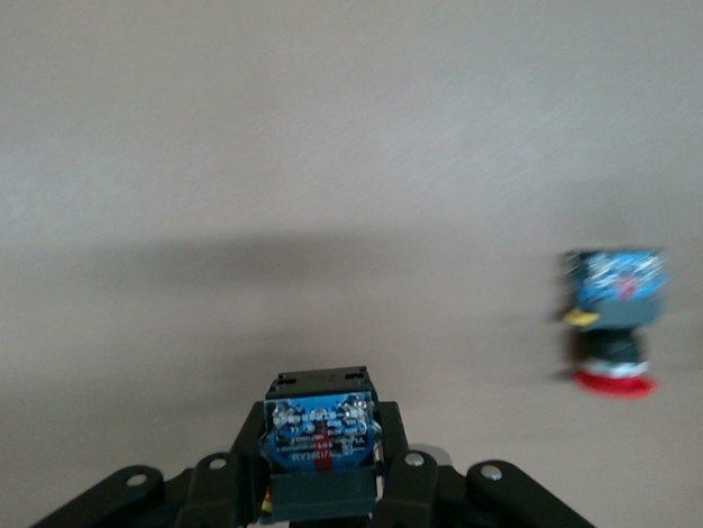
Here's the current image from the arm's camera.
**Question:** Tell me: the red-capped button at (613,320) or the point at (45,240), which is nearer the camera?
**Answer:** The red-capped button at (613,320) is closer.

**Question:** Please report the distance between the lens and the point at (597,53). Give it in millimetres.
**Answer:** 225 mm or so.

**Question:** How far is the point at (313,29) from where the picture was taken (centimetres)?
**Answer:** 23 cm.

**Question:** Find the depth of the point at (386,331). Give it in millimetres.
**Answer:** About 255 mm from the camera.

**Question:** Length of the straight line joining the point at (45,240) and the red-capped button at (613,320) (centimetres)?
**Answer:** 32 cm

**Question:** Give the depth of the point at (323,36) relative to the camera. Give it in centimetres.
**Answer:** Looks like 23 cm.

